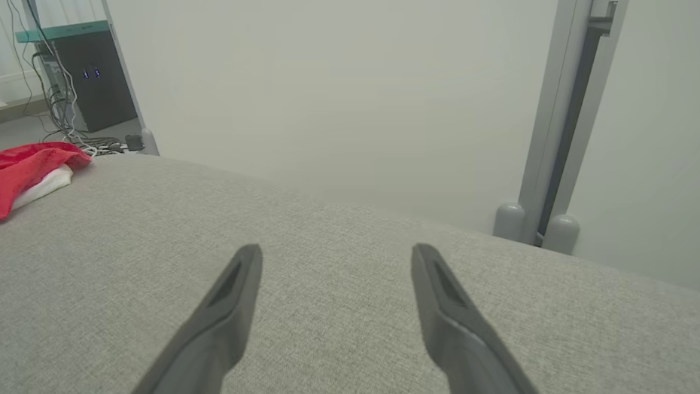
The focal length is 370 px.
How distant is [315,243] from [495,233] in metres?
0.40

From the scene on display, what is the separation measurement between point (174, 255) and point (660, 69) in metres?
0.51

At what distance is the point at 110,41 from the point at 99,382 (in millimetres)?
2097

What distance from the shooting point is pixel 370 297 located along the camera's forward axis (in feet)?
0.68

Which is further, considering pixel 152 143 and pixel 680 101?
pixel 152 143

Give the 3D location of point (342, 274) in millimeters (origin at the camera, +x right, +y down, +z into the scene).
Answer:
(-5, 48, 226)

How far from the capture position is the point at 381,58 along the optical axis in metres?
0.58

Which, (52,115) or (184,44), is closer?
(184,44)

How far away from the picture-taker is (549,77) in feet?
1.57

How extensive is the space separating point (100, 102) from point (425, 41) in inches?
71.04

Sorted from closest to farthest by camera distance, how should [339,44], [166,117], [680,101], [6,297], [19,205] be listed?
1. [6,297]
2. [19,205]
3. [680,101]
4. [339,44]
5. [166,117]

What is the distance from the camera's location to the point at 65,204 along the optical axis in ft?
1.10

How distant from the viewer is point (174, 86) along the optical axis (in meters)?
0.86

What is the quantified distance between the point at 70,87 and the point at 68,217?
1727 millimetres

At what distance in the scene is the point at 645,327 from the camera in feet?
0.63

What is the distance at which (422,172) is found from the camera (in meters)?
0.62

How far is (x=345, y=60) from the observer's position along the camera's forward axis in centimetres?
61.1

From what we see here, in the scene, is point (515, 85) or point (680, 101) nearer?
point (680, 101)

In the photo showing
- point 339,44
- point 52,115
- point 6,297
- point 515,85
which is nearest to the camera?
point 6,297

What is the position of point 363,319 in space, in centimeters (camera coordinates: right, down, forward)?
(0.7, 6.4, 19.0)

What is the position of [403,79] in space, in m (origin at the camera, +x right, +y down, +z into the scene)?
(0.079, -0.175, 0.573)

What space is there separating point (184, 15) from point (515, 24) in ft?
2.05

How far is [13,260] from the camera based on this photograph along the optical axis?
248mm
